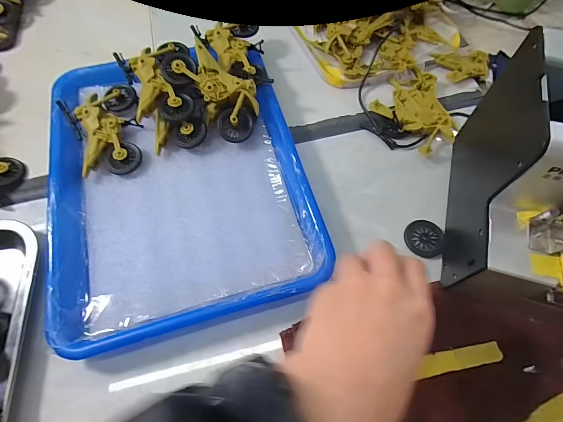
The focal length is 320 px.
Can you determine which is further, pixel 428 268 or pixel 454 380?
pixel 428 268

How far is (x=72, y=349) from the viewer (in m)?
0.256

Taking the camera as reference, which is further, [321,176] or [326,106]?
[326,106]

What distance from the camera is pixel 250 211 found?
13.19 inches

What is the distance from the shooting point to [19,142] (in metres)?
0.376

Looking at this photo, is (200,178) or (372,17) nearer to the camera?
(200,178)

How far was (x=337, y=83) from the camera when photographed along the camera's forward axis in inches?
16.26

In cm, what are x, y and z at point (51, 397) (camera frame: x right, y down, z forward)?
(-19.0, 15.4, 26.7)

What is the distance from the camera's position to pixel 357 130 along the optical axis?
15.12 inches

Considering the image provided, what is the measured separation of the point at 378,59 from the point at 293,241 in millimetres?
272

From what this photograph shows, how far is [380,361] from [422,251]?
18.7cm

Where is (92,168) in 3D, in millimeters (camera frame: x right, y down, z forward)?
(-203, -45, 348)

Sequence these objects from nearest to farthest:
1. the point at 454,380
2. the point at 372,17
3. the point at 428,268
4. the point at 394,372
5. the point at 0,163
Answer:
the point at 394,372, the point at 454,380, the point at 428,268, the point at 0,163, the point at 372,17

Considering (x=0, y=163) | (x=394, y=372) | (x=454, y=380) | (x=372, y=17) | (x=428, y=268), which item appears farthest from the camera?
(x=372, y=17)

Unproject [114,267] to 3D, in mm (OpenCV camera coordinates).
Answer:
(-157, 53, 305)

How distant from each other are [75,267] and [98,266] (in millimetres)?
19

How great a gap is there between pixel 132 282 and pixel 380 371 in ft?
0.771

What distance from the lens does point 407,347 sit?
16.6 centimetres

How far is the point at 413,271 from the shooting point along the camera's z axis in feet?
0.671

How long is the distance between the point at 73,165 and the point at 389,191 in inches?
13.51

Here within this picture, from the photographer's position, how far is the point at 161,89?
1.154 ft

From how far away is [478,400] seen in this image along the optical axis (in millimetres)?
258

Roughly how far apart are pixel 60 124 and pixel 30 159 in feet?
0.188
